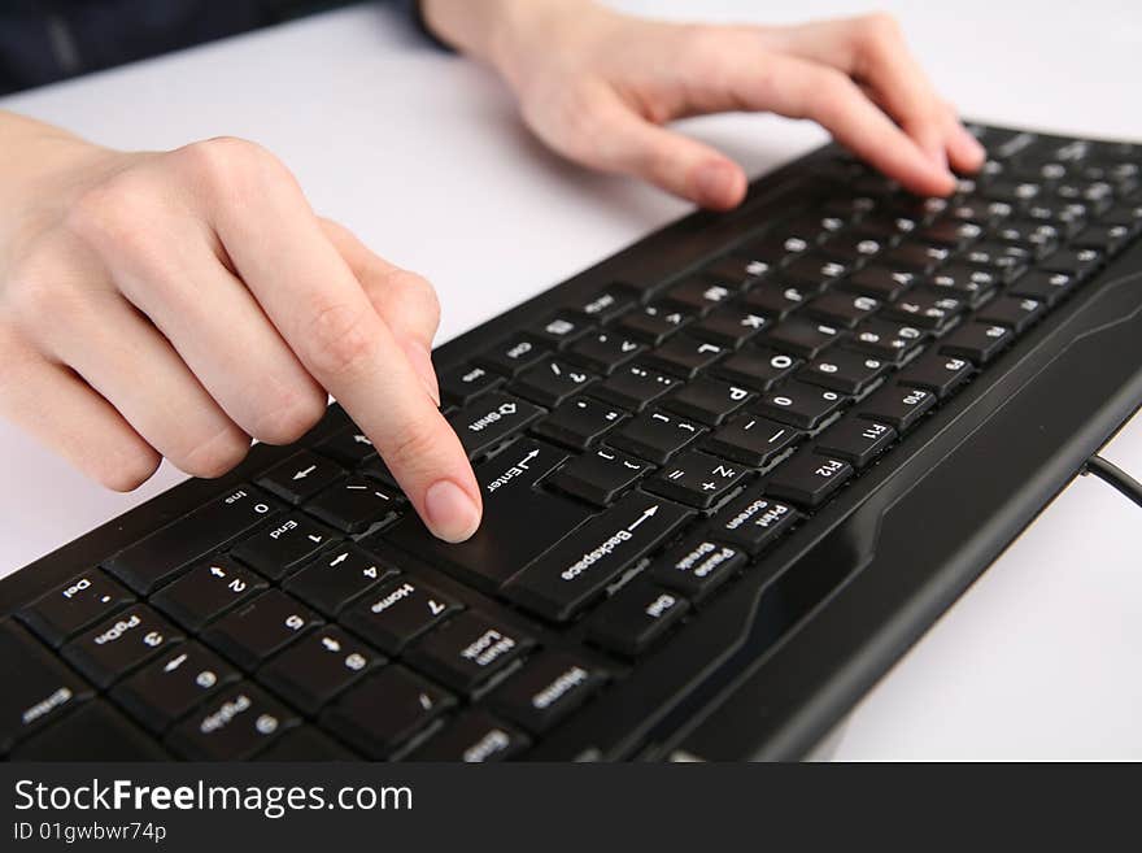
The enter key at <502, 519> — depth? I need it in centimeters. 32.3 centimetres.
